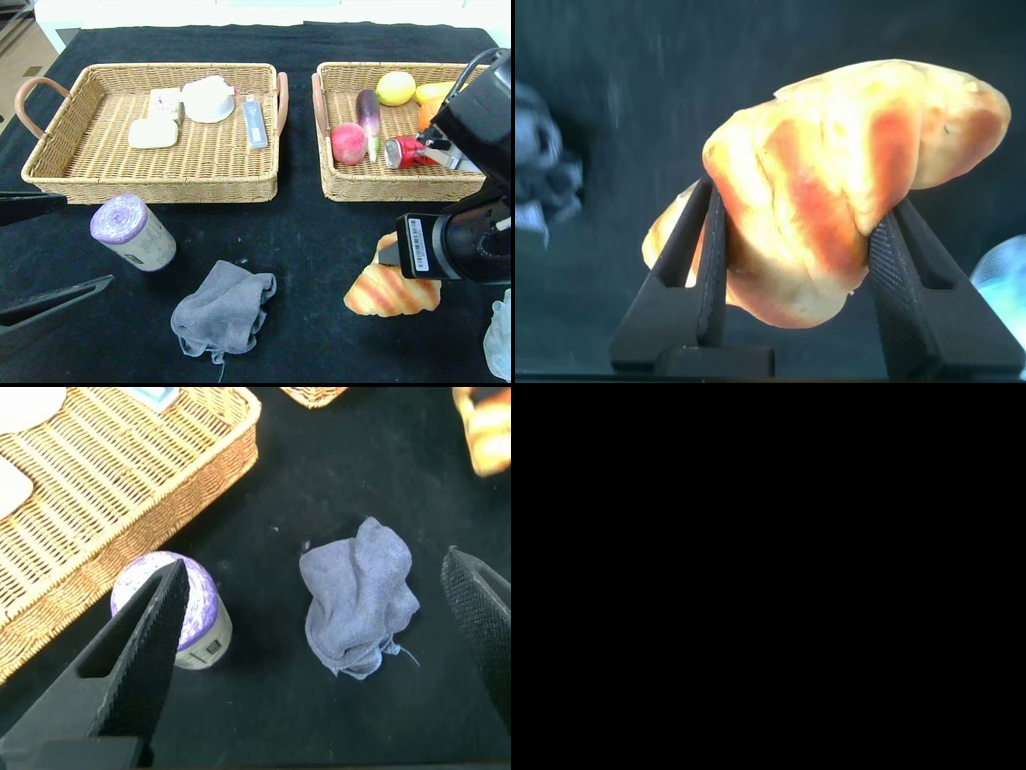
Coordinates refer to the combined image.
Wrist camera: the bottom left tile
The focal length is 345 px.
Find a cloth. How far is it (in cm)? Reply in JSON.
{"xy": [363, 599], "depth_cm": 26.5}
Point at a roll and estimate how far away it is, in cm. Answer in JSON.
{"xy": [206, 605], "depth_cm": 20.2}
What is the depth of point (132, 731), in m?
0.076
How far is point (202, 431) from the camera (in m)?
0.365
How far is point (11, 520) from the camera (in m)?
0.319
